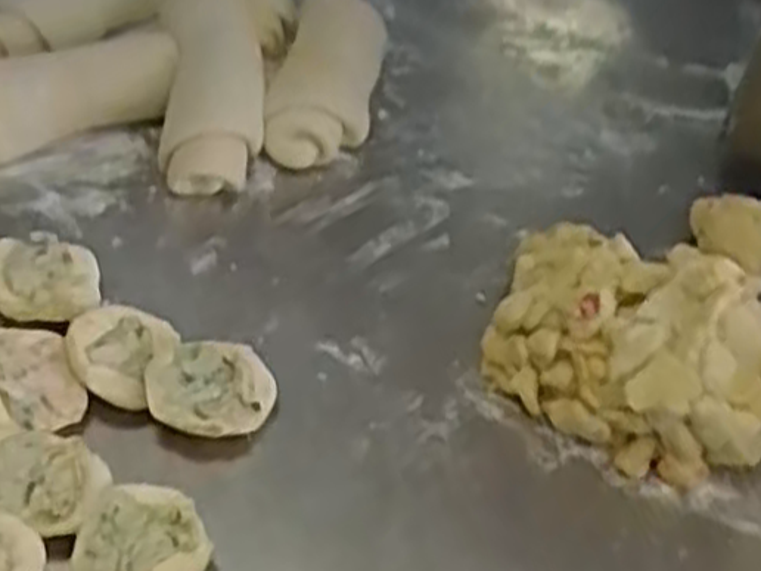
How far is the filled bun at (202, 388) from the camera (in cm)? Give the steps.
Endpoints: (145, 388), (277, 388)
Real span ~ 6.3 cm
Span in the image = 277 - 145 = 132 px
Focal length ~ 1120 px
Depth = focal length * real span / span in the image = 1120 * 6.3 / 132 = 53.5 cm
